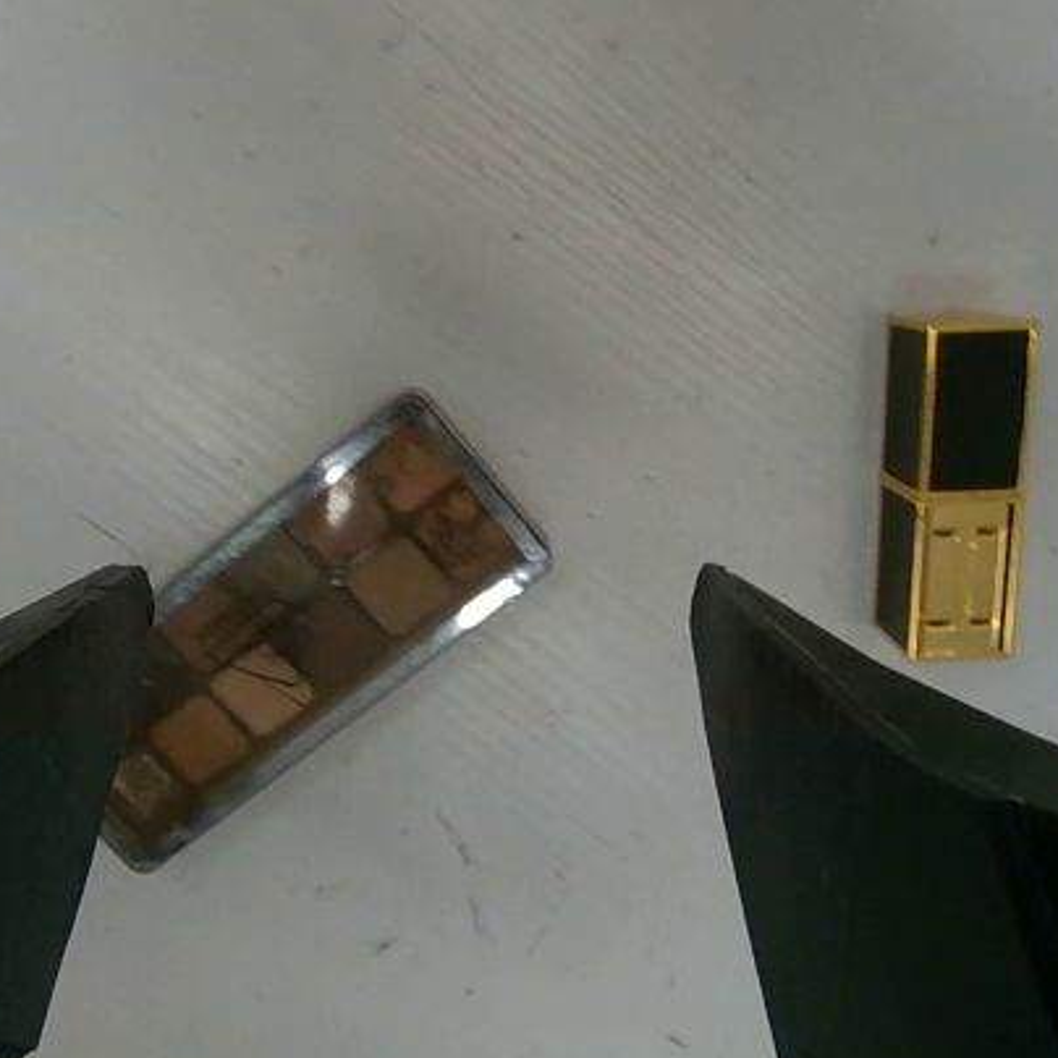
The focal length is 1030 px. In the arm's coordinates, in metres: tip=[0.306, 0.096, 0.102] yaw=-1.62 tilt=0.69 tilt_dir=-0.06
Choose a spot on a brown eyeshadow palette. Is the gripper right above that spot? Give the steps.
Brown eyeshadow palette: at (394, 548)
Spot straight below the gripper: (429, 473)
Offset right in the picture ≈ -0.008 m
Offset up in the picture ≈ -0.017 m
Picture right, in the arm's axes = (cos(yaw), sin(yaw)) = (cos(-1.62), sin(-1.62)) = (-0.049, -0.999)
Picture up, in the arm's axes = (-sin(yaw), cos(yaw)) = (0.999, -0.049)
Move = offset right · picture right + offset up · picture up = -0.008 · (-0.049, -0.999) + (-0.017) · (0.999, -0.049) = (-0.017, 0.009) m
Goal = tip + move = (0.306, 0.096) + (-0.017, 0.009) = (0.289, 0.105) m
Length of the move = √((-0.017)² + 0.009²) = 0.019 m
Lined up (within 0.02 m)? 0.019 < 0.02, so yes
